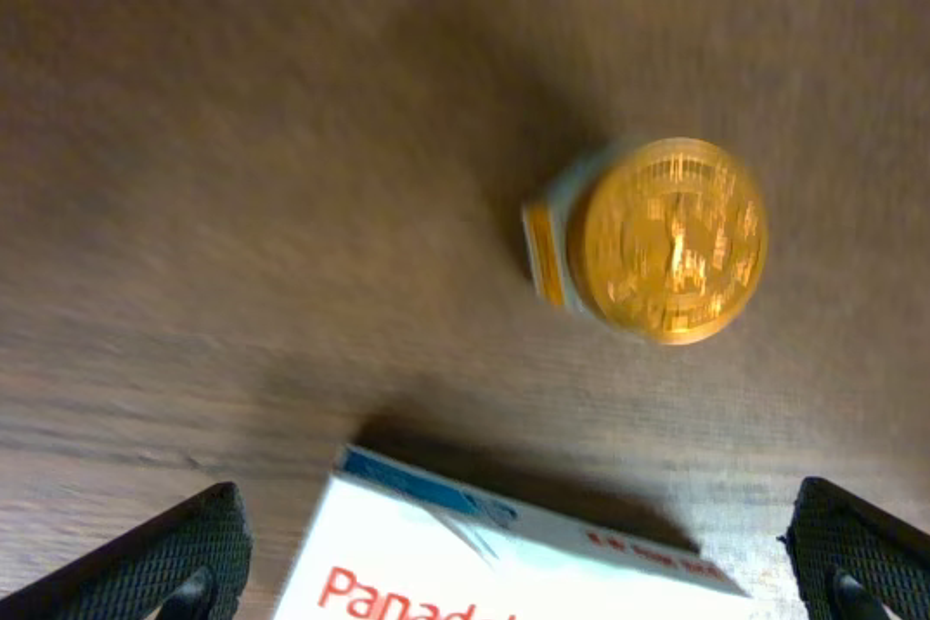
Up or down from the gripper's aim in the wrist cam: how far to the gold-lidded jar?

4.0 centimetres up

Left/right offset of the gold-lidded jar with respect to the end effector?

2.4 centimetres to the right

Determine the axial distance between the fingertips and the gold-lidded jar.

3.2 centimetres

